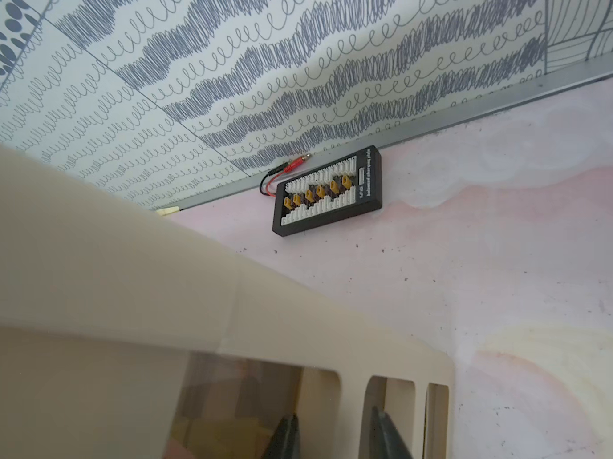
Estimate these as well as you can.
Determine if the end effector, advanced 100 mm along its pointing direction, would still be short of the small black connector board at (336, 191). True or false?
True.

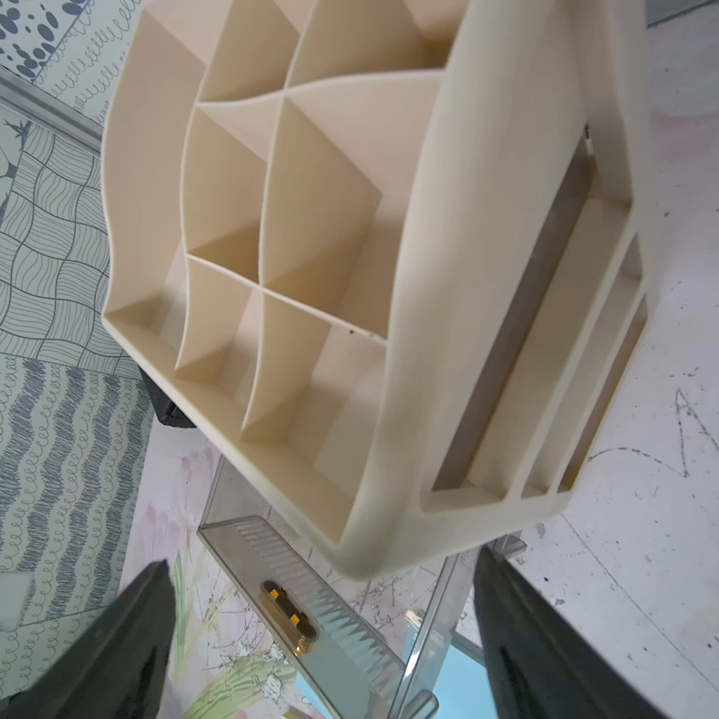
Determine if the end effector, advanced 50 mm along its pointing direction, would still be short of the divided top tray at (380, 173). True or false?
True.

